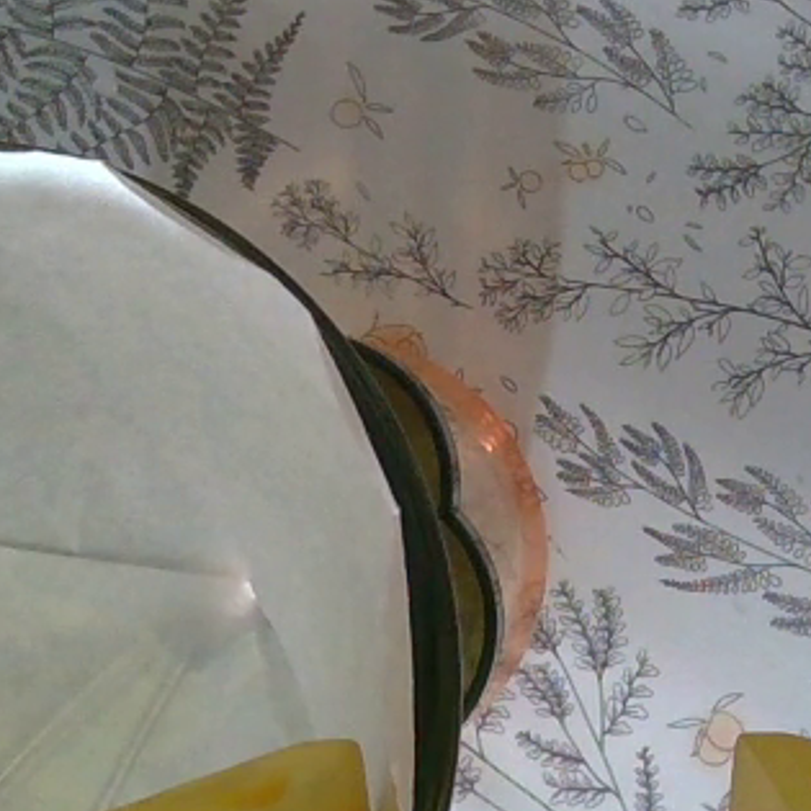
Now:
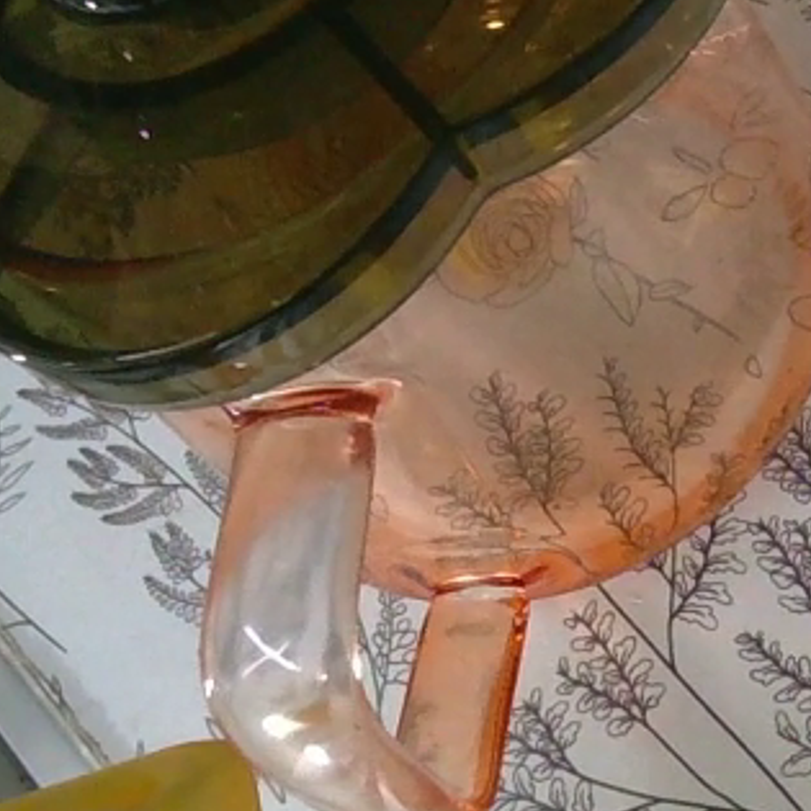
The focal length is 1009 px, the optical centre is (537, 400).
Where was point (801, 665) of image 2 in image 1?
[552, 744]
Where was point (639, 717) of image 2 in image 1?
[470, 788]
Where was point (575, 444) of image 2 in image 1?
hidden
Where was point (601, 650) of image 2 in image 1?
hidden
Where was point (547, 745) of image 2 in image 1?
out of view
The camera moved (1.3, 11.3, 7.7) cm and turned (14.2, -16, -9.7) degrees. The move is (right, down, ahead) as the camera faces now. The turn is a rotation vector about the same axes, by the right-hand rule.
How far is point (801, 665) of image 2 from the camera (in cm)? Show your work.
In image 1: (552, 744)
Lens distortion: small
With the camera's turn undone = (552, 744) rotated by (-14.2, 16, 9.7) degrees = (770, 1100)
Shift in y = 1100 − 665 = 435 px
Pixels from centre = 1100 − 400 = 700 px
Depth = (focal length × move down − pixels from centre × move ahead) / shift = (1009 × 11.3 − 700 × 7.7) / 435 = (11401.7 − 5390) / 435 = 6011.7 / 435 = 13.8 cm
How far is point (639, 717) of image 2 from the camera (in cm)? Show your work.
In image 1: (470, 788)
Lens distortion: small
With the camera's turn undone = (470, 788) rotated by (-14.2, 16, 9.7) degrees = (667, 1125)
Shift in y = 1125 − 717 = 408 px
Pixels from centre = 1125 − 400 = 725 px
Depth = (focal length × move down − pixels from centre × move ahead) / shift = (1009 × 11.3 − 725 × 7.7) / 408 = (11401.7 − 5582.5) / 408 = 5819.2 / 408 = 14.3 cm
